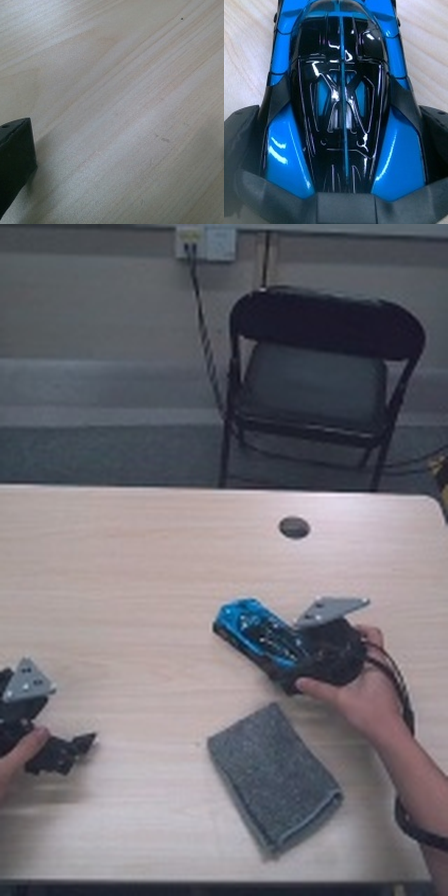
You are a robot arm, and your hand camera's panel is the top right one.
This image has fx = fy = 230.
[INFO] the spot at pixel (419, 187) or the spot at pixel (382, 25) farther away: spot at pixel (382, 25)
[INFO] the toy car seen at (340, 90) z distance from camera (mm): 83
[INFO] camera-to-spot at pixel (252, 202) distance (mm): 61
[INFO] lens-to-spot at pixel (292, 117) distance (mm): 79
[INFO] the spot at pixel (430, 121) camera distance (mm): 88
